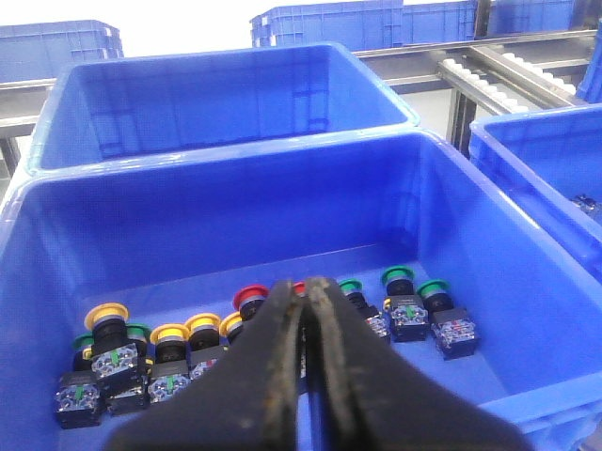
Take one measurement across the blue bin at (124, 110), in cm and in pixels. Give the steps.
True size ≈ 43.0 cm
Edges: (39, 122), (381, 81)
Size in pixels = sqrt((381 - 39)^2 + (122 - 81)^2) = 344 px
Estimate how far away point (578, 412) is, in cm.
26.7
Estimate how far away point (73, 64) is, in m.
0.686
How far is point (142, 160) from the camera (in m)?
0.464
